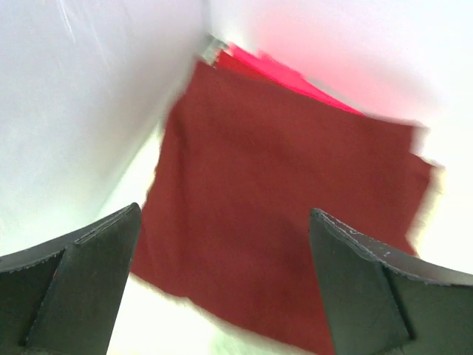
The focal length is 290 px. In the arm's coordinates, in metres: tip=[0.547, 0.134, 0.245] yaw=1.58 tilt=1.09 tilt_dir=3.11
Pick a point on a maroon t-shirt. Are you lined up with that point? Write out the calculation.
Maroon t-shirt: at (281, 208)
Where the gripper would land, going straight down: (219, 225)
Offset right in the image ≈ 0.060 m
Offset up in the image ≈ 0.017 m
Image right, in the arm's axes = (cos(yaw), sin(yaw)) = (cos(1.58), sin(1.58)) = (-0.009, 1.000)
Image up, in the arm's axes = (-sin(yaw), cos(yaw)) = (-1.000, -0.009)
Move = offset right * image right + offset up * image up = 0.060 * (-0.009, 1.000) + 0.017 * (-1.000, -0.009) = (-0.018, 0.060) m
Target = tip + move = (0.547, 0.134) + (-0.018, 0.060) = (0.529, 0.194) m
Length of the move = sqrt((-0.018)^2 + 0.060^2) = 0.063 m
Lined up (within 0.02 m)? 0.063 >= 0.02, so no
